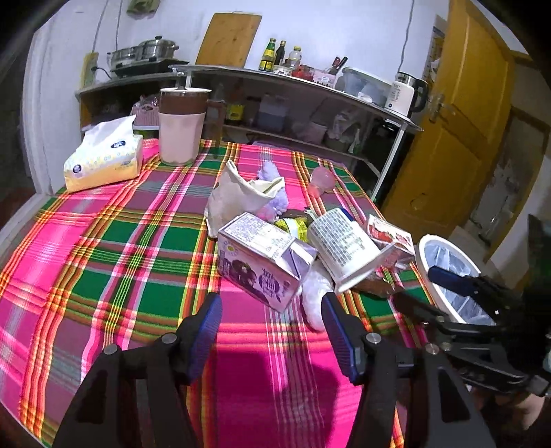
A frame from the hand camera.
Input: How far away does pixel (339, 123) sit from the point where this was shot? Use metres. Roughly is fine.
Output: 0.97 metres
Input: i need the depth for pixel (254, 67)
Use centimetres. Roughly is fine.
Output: 94 centimetres
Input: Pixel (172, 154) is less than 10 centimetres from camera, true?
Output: No
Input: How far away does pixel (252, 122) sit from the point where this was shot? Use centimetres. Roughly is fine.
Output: 109 centimetres
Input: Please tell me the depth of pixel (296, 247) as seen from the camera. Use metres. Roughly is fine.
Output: 0.16 metres
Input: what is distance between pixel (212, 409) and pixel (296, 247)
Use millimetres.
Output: 130 millimetres
